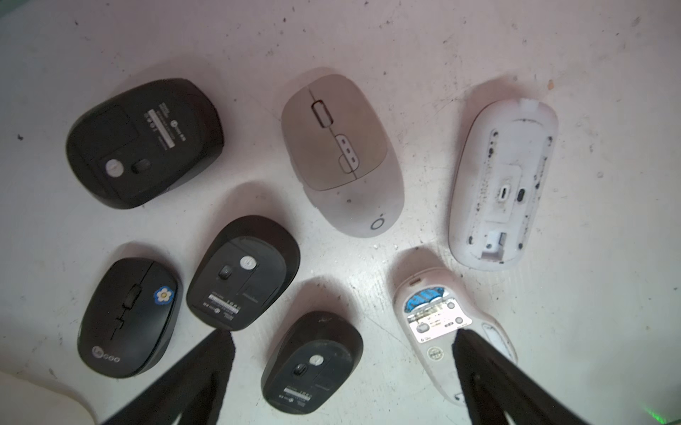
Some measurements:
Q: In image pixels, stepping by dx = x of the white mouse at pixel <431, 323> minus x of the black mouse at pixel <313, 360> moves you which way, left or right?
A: right
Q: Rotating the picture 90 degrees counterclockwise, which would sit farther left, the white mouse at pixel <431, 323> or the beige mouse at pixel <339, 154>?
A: the beige mouse
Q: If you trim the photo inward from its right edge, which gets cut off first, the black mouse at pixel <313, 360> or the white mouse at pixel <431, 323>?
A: the white mouse
